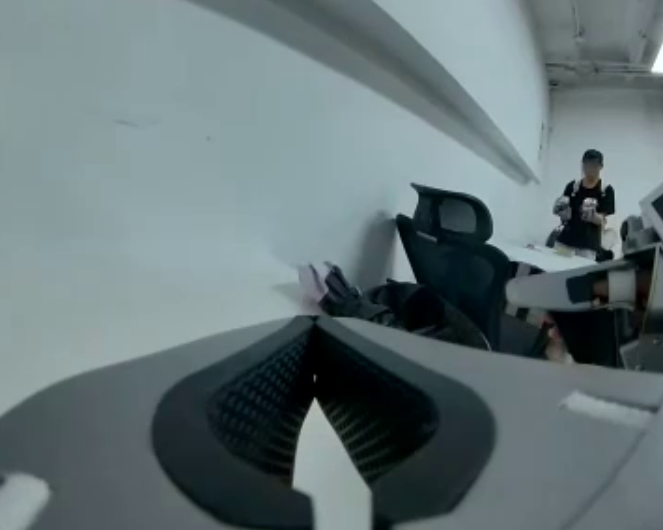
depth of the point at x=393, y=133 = 95.0 centimeters.
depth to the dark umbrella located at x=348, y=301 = 51.3 centimeters.
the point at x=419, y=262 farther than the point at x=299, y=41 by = 49.6 centimeters.
